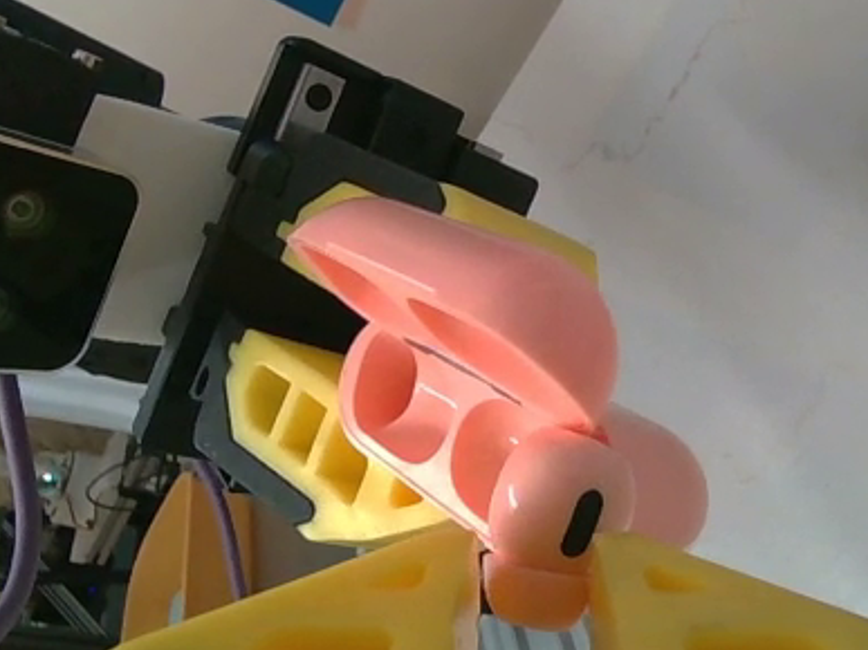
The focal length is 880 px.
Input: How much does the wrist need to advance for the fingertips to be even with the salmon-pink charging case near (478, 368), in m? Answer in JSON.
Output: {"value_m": 0.025}
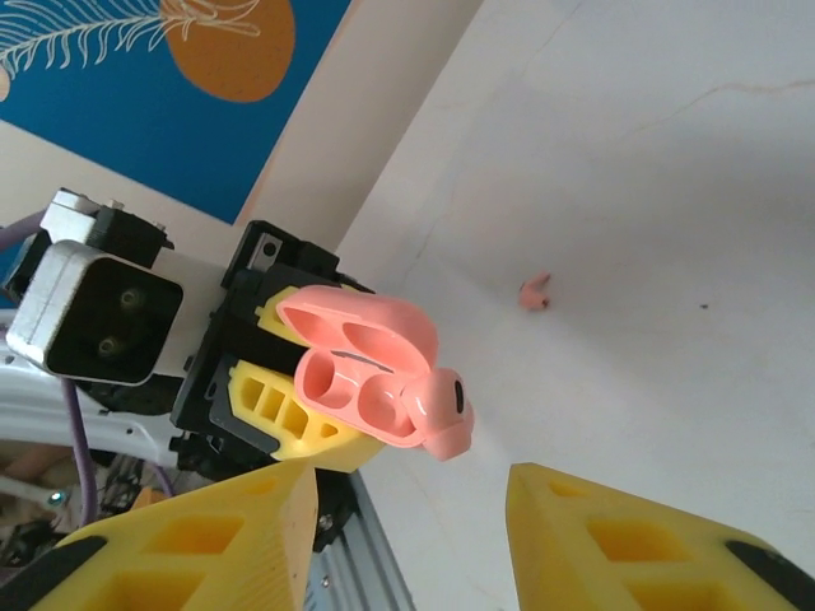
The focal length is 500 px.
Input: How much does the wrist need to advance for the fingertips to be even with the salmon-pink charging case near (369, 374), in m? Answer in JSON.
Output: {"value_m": 0.053}
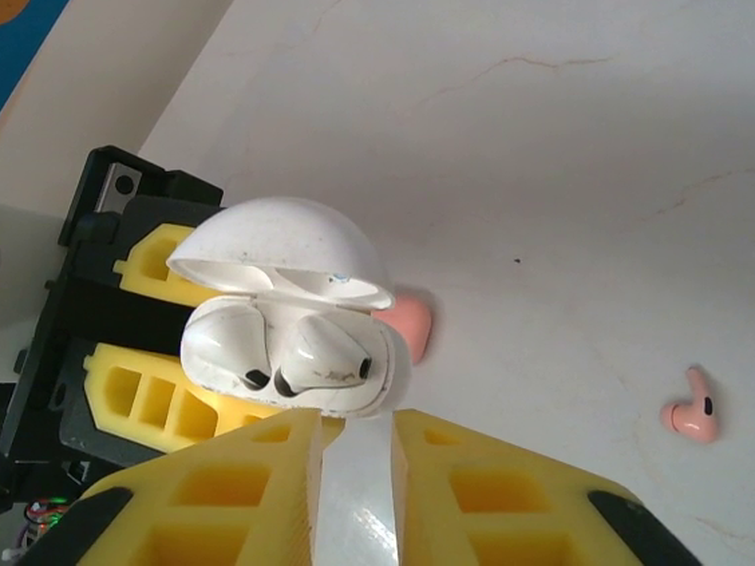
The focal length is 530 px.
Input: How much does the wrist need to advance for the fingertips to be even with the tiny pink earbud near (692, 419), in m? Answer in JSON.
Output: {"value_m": 0.101}
